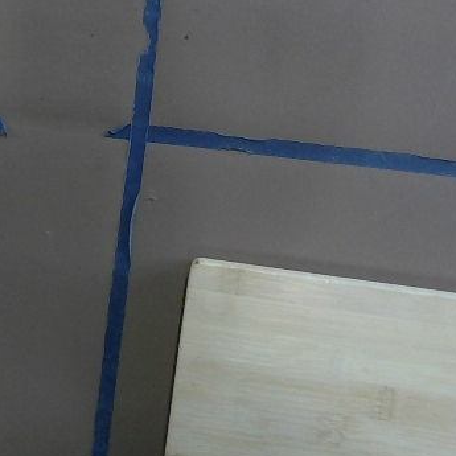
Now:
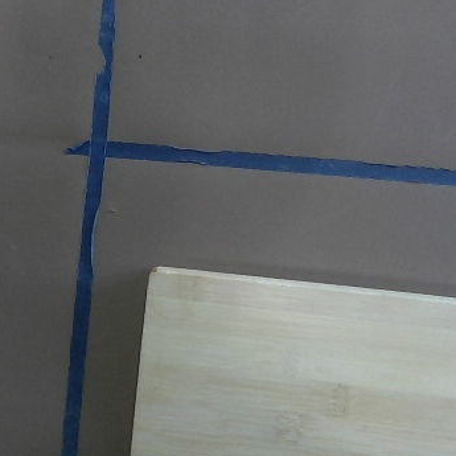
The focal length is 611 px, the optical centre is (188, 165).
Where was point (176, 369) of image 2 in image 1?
[216, 365]
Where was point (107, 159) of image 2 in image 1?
[149, 144]
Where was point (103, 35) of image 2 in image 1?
[148, 13]
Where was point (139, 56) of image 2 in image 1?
[185, 36]
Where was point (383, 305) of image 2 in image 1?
[435, 307]
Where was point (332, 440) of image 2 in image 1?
[376, 444]
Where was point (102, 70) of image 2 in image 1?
[146, 50]
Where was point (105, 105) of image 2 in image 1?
[147, 87]
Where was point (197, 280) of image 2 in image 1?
[241, 274]
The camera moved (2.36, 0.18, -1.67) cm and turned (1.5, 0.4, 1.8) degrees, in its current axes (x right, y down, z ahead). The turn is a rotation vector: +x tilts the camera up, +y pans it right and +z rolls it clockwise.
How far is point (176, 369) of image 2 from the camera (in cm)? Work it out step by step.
Match in image 1: (216, 365)
Lens distortion: small
Without the rotation = (216, 365) rotated by (-1.5, -0.4, -1.8) degrees = (219, 382)
Disparity in x = 219 - 176 = 43 px
Pixels from centre = 219 - 188 = 31 px
Depth = (focal length * move right - pixels from centre * move ahead) / disparity = (611 * 2.36 - 31 * (-1.67)) / 43 = (1441.96 - (-51.77)) / 43 = 1493.73 / 43 = 34.7 cm
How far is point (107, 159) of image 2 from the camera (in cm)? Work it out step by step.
Match in image 1: (149, 144)
Lens distortion: small
Without the rotation = (149, 144) rotated by (-1.5, -0.4, -1.8) degrees = (144, 161)
Disparity in x = 144 - 107 = 37 px
Pixels from centre = 144 - 188 = -44 px
Depth = (focal length * move right - pixels from centre * move ahead) / disparity = (611 * 2.36 - (-44) * (-1.67)) / 37 = (1441.96 - 73.48) / 37 = 1368.48 / 37 = 37.0 cm
